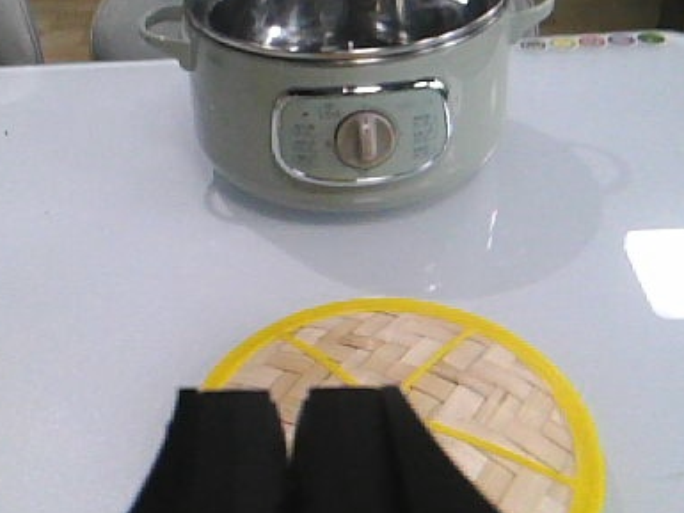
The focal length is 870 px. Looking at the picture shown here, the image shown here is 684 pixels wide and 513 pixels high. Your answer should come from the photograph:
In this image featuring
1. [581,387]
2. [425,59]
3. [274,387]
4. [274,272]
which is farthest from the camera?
[274,272]

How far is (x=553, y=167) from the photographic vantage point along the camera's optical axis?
70.0 cm

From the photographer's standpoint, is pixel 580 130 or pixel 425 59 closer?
pixel 425 59

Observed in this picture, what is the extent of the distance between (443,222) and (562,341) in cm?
13.7

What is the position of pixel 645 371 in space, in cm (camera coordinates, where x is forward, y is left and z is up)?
(53.3, -17.7, -6.7)

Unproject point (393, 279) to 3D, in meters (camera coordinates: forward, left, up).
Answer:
(0.600, -0.035, -0.016)

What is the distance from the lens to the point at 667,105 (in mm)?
768

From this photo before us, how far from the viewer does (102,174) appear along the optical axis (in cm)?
70.6

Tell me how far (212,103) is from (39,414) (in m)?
0.24

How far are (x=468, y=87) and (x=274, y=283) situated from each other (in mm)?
188

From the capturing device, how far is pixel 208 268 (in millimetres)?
611

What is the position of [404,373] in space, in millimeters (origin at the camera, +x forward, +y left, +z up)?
(482, -33, -63)

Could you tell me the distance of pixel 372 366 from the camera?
0.49m

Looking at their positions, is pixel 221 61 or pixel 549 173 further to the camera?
pixel 549 173

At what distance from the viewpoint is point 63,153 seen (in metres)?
0.73

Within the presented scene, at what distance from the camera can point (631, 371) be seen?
53.3 centimetres

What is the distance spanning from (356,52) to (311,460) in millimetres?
476

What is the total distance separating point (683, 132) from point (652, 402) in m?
0.30

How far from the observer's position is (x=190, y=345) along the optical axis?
1.813ft

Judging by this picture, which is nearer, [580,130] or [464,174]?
[464,174]

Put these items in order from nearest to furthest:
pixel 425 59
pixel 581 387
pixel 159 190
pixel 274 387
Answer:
pixel 274 387 < pixel 581 387 < pixel 425 59 < pixel 159 190

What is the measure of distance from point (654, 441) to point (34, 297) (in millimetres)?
397

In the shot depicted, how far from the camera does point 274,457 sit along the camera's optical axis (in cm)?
9.9
